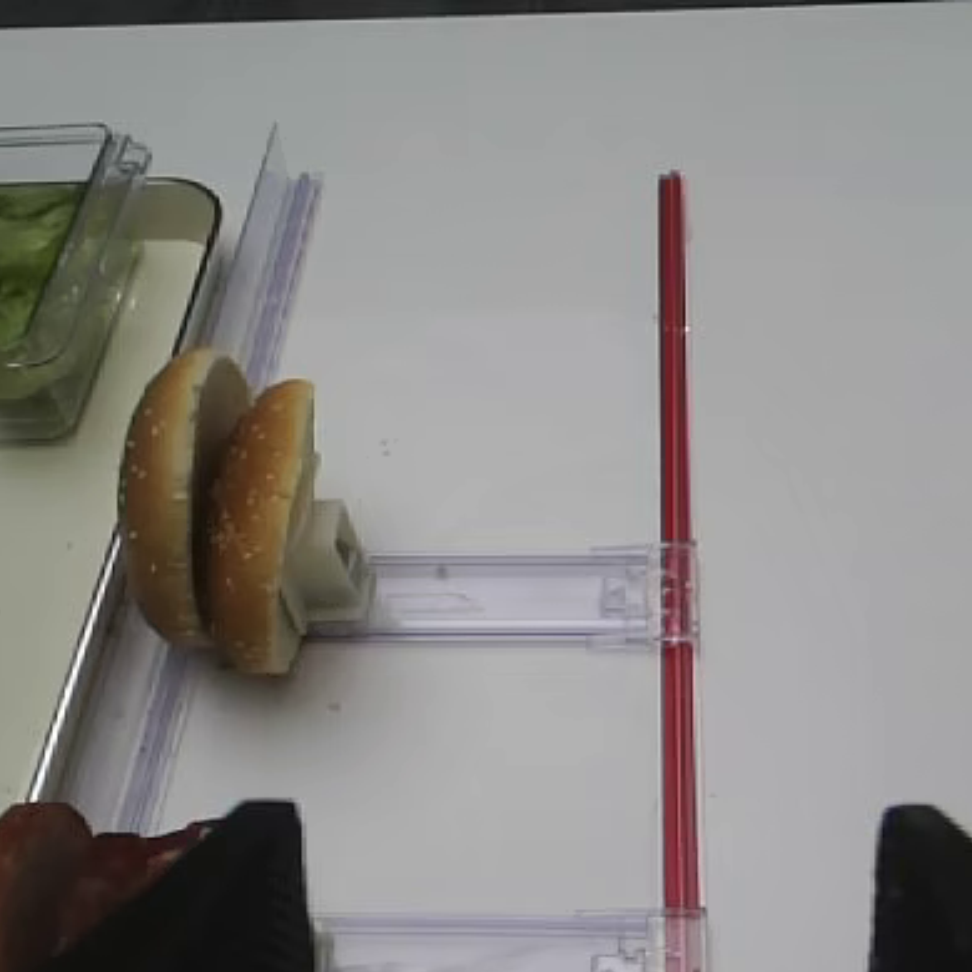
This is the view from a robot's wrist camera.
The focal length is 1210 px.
Q: how far is the meat patties at (x=36, y=895) off the gripper centerline, left or right?
A: left by 13.2 centimeters
Q: How far does the TCP still need to travel forward to reach the level of the meat patties at (x=36, y=895)?
A: 14.5 centimeters
